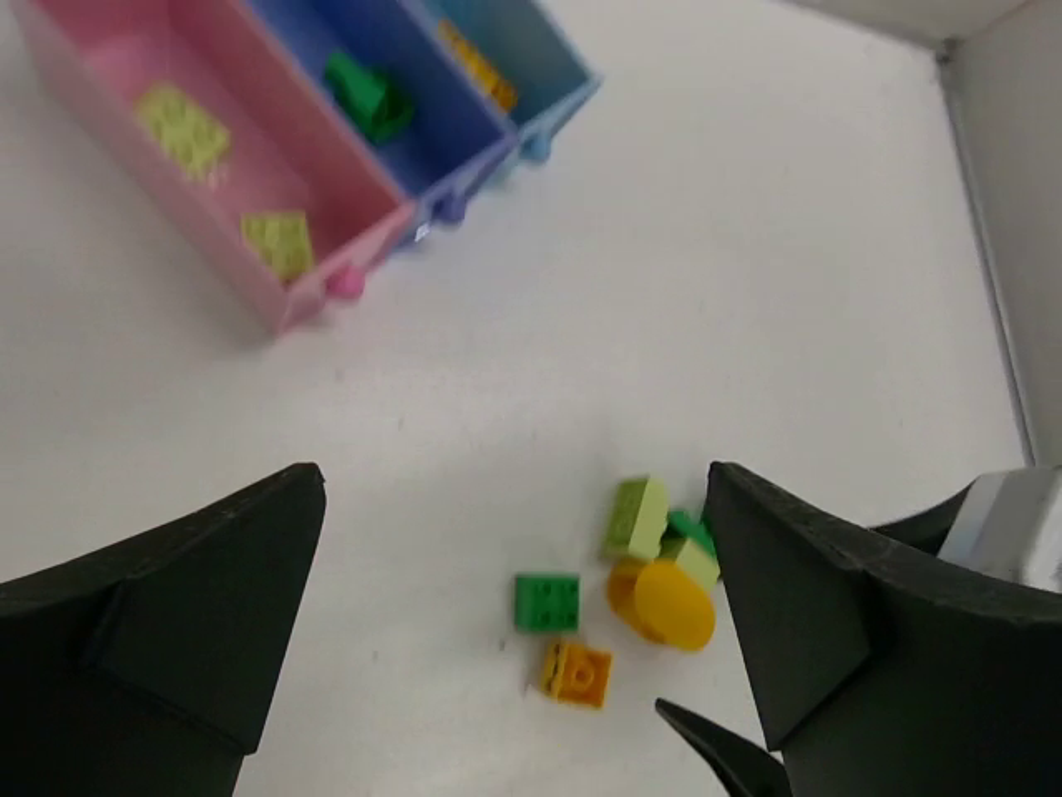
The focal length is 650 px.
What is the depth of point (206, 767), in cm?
10.0
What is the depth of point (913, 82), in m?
0.655
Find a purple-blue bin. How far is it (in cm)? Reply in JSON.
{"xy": [458, 136], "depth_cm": 36.2}
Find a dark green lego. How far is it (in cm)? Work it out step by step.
Location: (548, 596)
Opposite edges: (515, 602), (578, 602)
Size in the image = 578 - 515 = 63 px
Physical size: about 3.5 cm
Distance = focal length * physical size / size in the image = 650 * 3.5 / 63 = 36.1 cm
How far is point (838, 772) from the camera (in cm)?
8.8
